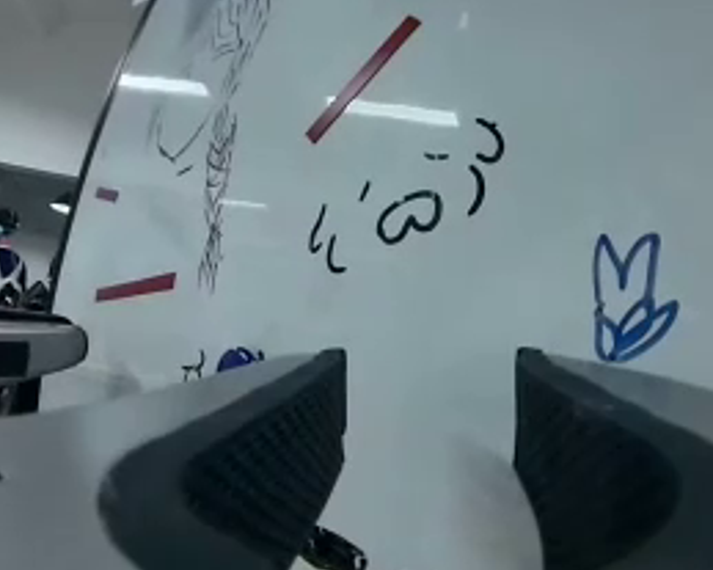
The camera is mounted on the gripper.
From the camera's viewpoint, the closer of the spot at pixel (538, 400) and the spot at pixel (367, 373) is the spot at pixel (538, 400).
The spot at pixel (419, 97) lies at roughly 16.0 cm from the camera.
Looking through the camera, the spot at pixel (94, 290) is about 33.8 cm away.
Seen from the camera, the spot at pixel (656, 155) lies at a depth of 10.1 cm.
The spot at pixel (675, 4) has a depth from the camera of 9.4 cm.
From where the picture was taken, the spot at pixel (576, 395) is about 8.6 cm away.
